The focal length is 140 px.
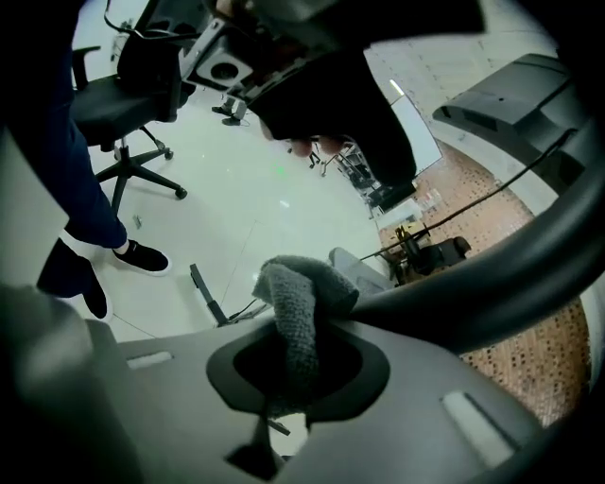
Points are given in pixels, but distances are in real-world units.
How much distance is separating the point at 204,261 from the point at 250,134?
176.9 cm

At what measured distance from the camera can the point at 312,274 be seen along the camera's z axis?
102 mm

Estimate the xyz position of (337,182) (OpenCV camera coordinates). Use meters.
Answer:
(0.646, -1.079, 2.490)

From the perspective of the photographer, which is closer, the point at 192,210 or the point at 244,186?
the point at 192,210

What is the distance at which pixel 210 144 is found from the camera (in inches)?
41.91

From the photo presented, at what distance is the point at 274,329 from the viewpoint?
0.080 m

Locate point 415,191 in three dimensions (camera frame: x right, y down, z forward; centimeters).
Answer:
(234.6, -104.0, 243.8)

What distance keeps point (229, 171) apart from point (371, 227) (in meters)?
2.379

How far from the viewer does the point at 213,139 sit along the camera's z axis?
1.120 meters

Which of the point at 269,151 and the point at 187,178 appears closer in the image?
the point at 187,178

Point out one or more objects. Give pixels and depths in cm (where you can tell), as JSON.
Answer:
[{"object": "pole", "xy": [491, 275]}, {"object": "grey cloth", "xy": [301, 303], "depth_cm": 8.7}]

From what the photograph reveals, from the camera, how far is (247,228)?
92.5cm

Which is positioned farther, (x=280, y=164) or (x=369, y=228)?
(x=369, y=228)

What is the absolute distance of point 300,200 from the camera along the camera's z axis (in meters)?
1.467

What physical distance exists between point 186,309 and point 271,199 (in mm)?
1005

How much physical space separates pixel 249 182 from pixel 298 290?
1258mm

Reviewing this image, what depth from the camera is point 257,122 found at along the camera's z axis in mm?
1882

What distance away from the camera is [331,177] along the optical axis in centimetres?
244.2
